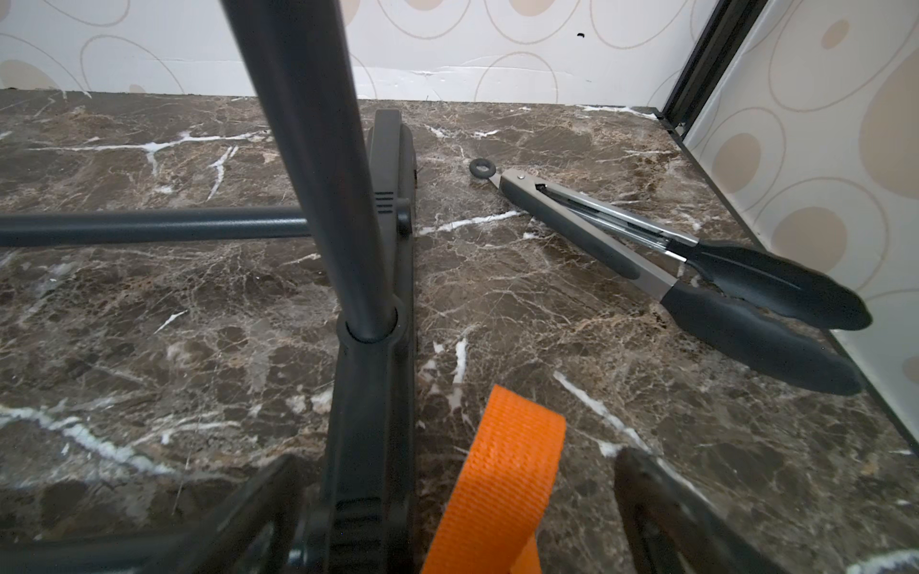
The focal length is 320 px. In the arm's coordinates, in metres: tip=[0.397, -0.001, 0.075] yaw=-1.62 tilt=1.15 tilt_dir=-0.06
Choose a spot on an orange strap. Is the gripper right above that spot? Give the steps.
Orange strap: pixel (502, 476)
Going straight down, the gripper lands at: (460, 468)
Error right in the image ≈ 0.012 m
Error up in the image ≈ -0.002 m
Image right, in the arm's axes = (cos(yaw), sin(yaw)) = (cos(-1.62), sin(-1.62)) = (-0.049, -0.999)
Image up, in the arm's axes = (-sin(yaw), cos(yaw)) = (0.999, -0.049)
Move = error right × image right + error up × image up = 0.012 × (-0.049, -0.999) + (-0.002) × (0.999, -0.049) = (-0.003, -0.012) m
New position = tip + move = (0.397, -0.001) + (-0.003, -0.012) = (0.394, -0.013) m
Length of the move = √((-0.003)² + (-0.012)²) = 0.012 m
Lined up (within 0.02 m)? 0.012 < 0.02, so yes
